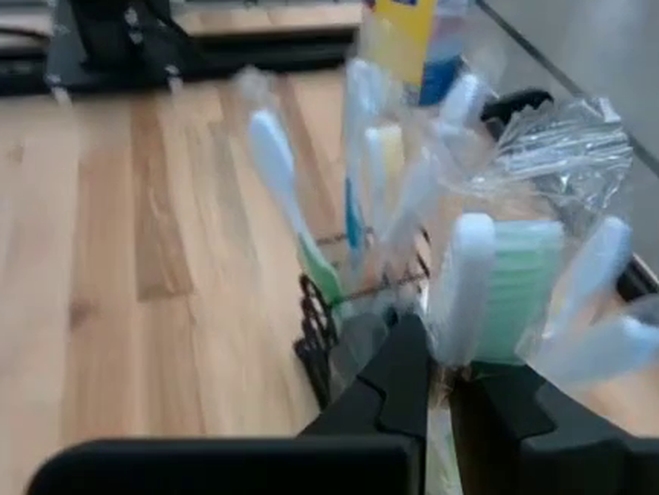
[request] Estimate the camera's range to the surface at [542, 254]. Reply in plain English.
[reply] The surface at [542, 254] sits about 7.2 centimeters away.
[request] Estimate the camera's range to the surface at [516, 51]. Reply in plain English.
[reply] The surface at [516, 51] sits about 253.6 centimeters away.
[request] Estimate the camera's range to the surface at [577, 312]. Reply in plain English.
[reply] The surface at [577, 312] sits about 18.0 centimeters away.
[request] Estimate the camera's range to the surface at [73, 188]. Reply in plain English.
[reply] The surface at [73, 188] sits about 44.5 centimeters away.
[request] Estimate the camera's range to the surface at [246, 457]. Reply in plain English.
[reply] The surface at [246, 457] sits about 3.6 centimeters away.
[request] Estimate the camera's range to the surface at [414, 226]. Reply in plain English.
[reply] The surface at [414, 226] sits about 20.5 centimeters away.
